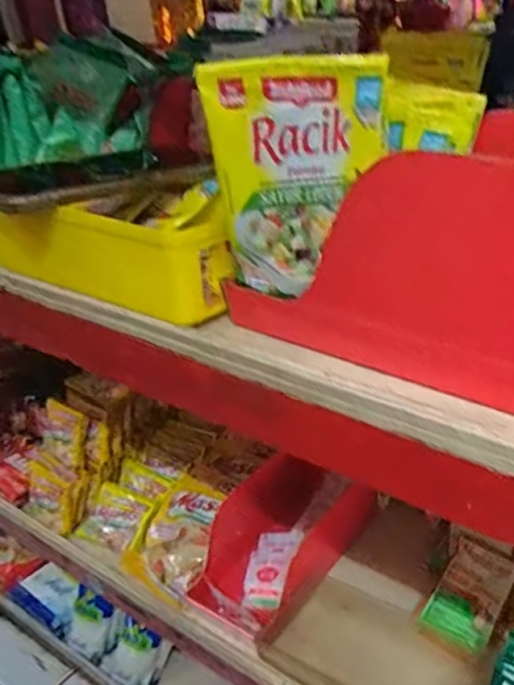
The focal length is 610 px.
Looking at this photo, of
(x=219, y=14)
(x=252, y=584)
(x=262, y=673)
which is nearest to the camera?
(x=262, y=673)

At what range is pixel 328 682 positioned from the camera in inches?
22.25

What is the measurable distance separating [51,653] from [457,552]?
86.7cm

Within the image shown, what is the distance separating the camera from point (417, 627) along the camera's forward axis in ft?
2.035

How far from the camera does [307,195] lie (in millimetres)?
356

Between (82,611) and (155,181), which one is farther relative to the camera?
(82,611)

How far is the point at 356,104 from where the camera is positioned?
321 mm

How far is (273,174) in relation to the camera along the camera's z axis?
0.364m

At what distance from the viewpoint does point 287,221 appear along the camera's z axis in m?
0.370

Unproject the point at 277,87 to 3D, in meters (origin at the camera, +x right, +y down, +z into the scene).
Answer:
(0.013, -0.128, 0.341)

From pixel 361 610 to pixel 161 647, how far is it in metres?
0.547

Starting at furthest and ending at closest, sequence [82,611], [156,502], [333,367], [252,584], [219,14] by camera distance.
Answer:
[219,14] → [82,611] → [156,502] → [252,584] → [333,367]

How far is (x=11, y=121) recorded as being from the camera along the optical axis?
0.641m

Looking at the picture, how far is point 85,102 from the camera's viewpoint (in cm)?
70.9

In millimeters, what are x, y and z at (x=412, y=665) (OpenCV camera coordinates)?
(170, 356, 611)

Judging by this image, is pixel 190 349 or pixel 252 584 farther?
pixel 252 584

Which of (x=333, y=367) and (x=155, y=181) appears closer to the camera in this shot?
(x=333, y=367)

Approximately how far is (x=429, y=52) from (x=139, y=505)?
1.976ft

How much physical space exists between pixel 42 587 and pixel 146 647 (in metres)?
0.252

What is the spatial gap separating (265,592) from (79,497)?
0.291 meters

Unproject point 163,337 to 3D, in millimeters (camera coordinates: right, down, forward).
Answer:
(-60, -1, 423)

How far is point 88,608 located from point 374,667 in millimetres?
648

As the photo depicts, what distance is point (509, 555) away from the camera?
659mm
